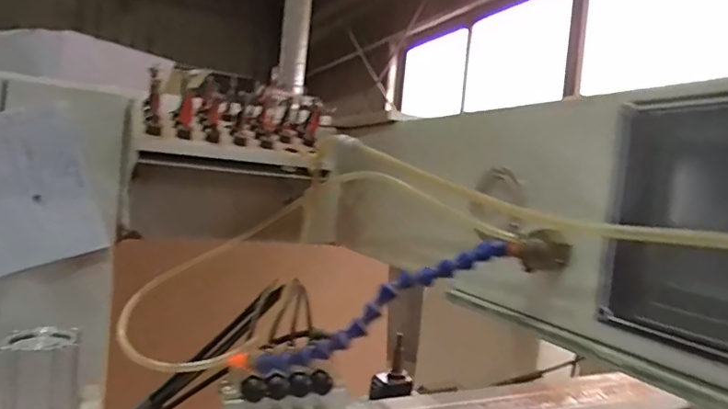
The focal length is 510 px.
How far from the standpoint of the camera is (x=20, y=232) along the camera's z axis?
0.698 meters

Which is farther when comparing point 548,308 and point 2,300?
point 2,300

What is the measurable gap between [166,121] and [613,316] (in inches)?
21.27

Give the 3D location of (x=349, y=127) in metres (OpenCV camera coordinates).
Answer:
(-0.024, -0.125, 0.835)

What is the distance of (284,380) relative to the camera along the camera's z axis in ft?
1.773

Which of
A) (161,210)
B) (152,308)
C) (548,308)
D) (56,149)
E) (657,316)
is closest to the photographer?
(657,316)

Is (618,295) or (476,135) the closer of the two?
(618,295)

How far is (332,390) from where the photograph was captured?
1.877 feet

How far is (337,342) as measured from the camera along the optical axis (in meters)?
0.386

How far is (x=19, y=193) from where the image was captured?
67.0 cm

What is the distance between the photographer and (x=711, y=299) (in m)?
0.324

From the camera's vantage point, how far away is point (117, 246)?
0.734 meters

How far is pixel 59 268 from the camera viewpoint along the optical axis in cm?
66.9

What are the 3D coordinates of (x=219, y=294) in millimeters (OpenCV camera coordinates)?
(-252, 157, 897)

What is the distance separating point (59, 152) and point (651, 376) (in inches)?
26.84

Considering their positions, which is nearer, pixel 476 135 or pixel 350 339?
pixel 350 339

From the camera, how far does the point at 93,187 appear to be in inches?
26.83

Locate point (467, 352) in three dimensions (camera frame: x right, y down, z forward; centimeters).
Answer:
(22.9, 33.0, 114.6)

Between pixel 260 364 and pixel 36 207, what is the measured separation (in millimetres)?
471

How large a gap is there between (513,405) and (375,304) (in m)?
0.354

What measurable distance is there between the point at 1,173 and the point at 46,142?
3.02 inches

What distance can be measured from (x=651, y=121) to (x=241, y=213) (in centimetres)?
57.0

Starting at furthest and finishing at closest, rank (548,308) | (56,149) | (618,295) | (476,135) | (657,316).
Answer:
(56,149)
(476,135)
(548,308)
(618,295)
(657,316)
